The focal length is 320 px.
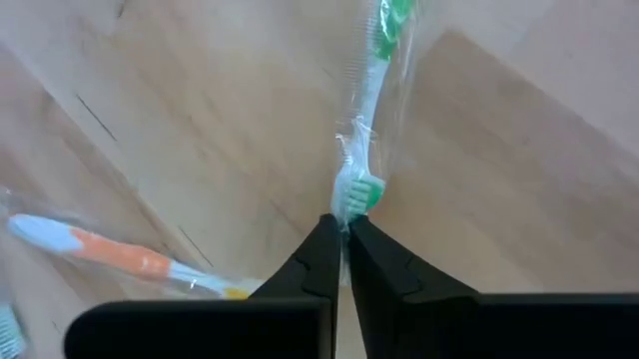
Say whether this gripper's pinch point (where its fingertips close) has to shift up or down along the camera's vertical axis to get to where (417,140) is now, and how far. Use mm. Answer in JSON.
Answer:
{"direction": "up", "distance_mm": 31}

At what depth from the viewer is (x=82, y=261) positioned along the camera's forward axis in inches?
6.69

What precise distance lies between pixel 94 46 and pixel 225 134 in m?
0.088

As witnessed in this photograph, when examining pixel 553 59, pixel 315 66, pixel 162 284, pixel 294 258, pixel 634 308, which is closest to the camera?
pixel 634 308

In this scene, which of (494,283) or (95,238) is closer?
(494,283)

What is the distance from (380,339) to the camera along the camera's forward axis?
76 millimetres

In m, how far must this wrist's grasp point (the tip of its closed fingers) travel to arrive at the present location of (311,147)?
0.036

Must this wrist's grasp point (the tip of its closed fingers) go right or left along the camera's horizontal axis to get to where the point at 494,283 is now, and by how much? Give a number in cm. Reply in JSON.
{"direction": "right", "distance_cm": 4.8}

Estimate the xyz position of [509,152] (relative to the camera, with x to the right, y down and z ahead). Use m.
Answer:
(0.061, -0.008, 0.102)

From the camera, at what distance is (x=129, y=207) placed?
0.516ft

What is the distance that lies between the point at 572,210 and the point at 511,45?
5.4 centimetres

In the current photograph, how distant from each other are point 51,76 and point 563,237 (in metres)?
0.240

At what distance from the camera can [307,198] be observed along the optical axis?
0.126 meters

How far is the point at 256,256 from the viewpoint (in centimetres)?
13.5

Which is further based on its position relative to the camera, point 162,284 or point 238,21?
point 162,284

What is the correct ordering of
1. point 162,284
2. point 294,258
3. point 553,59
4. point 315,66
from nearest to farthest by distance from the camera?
point 294,258 → point 553,59 → point 315,66 → point 162,284

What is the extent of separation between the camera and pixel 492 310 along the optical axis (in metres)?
0.035

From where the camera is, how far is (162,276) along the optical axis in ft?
0.497

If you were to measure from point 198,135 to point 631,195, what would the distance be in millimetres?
152

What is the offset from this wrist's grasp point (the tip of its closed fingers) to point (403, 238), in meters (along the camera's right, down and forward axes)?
(0.020, 0.003, 0.006)

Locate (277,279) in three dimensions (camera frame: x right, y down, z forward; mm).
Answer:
(-8, 21, 66)

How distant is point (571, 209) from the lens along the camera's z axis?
97mm

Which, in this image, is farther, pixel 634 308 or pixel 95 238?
pixel 95 238

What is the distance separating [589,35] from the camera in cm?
9.3

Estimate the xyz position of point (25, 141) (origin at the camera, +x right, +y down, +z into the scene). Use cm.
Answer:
(-16.4, -2.0, 18.1)

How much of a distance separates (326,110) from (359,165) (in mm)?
25

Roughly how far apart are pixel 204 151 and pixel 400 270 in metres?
0.103
